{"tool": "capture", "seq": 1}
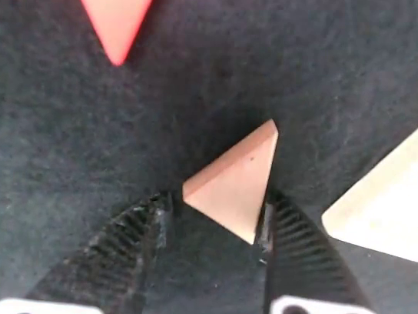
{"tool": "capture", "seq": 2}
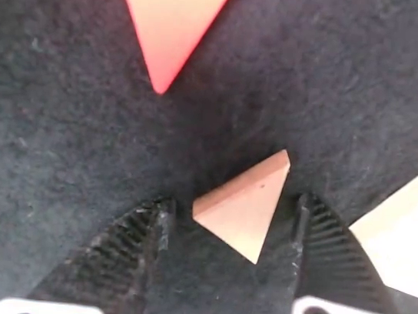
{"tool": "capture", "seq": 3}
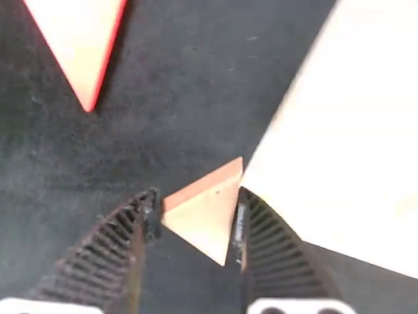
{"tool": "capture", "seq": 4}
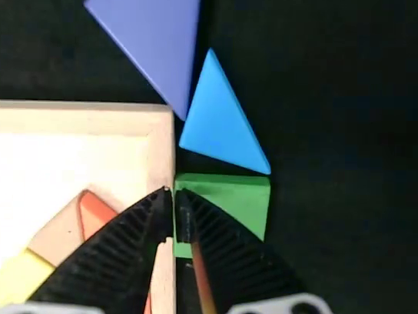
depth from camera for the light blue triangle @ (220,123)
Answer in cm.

12.0

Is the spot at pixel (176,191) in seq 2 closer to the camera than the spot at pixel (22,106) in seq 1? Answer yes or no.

No

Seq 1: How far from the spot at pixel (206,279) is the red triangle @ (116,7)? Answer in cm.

11.7

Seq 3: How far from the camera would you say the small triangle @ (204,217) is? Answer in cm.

12.2

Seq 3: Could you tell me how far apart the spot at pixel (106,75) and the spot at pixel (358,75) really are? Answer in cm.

11.8

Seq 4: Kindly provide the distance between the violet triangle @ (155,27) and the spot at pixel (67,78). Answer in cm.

3.9

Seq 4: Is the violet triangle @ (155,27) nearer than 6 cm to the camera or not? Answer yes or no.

No

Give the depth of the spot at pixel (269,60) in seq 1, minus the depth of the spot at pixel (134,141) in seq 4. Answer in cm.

-4.3

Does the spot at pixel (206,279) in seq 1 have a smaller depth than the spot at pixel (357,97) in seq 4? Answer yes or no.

No

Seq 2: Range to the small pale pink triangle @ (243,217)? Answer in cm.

11.6

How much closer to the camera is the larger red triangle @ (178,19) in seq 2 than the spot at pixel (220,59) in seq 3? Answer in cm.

9.0

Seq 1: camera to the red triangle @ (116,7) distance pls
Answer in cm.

6.7

